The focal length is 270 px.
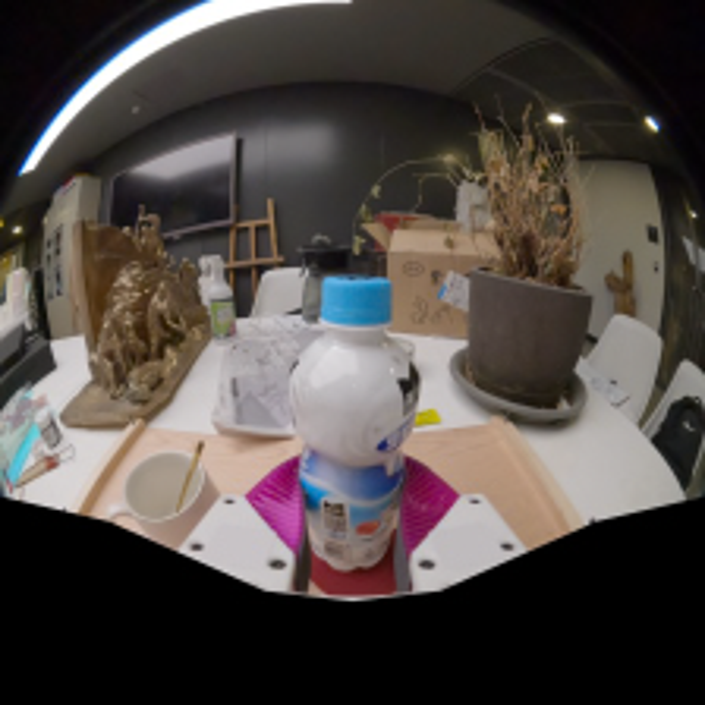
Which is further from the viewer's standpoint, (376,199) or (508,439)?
(376,199)

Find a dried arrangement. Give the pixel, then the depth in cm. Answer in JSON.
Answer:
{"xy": [140, 332], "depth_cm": 43.9}

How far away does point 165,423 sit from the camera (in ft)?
1.144

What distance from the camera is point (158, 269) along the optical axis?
51.9cm

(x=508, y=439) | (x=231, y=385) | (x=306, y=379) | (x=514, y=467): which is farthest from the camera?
(x=231, y=385)

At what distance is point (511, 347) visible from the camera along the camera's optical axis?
338 millimetres

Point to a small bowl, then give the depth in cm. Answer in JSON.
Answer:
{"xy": [165, 486], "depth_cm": 19.1}

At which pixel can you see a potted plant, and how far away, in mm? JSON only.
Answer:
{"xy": [527, 284], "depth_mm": 293}

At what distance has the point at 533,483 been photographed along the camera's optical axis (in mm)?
234

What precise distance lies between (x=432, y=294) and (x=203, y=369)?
570 mm

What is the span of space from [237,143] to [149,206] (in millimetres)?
999

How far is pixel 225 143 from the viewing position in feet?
5.371

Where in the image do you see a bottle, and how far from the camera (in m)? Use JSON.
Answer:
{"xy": [354, 426], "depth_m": 0.096}

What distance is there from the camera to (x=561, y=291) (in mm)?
269

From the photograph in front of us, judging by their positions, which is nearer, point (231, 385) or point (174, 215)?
point (231, 385)

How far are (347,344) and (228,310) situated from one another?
621mm

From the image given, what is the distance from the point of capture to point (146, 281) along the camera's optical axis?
1.476ft

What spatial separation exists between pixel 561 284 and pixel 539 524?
34.0cm

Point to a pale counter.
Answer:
[599,473]

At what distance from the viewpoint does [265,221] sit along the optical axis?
2003 mm

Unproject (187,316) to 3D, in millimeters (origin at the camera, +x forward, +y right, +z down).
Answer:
(587, -413, -86)

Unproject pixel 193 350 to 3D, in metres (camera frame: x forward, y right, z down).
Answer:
(0.561, -0.373, 0.000)
